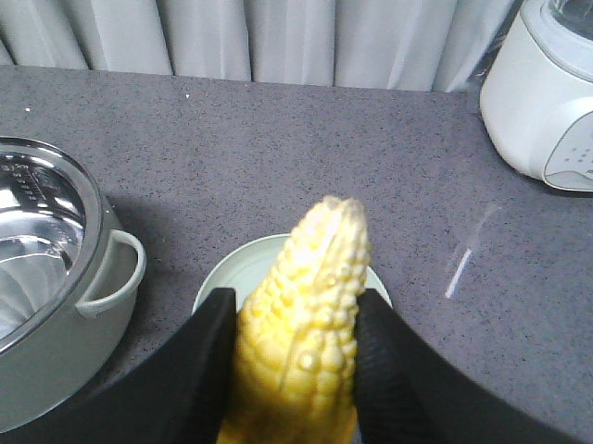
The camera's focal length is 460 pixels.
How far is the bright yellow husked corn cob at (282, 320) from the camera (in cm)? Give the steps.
Physical size ≈ 2.8 cm
Edges: (238, 317), (353, 326)
Apparent size = √((353 - 238)² + (326 - 317)²) = 115 px
Distance from the camera = focal length · physical size / apparent size = 460 · 2.8 / 115 = 11.2 cm
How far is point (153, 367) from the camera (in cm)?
7.9
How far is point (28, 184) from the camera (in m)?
0.46
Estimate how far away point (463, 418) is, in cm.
6.4
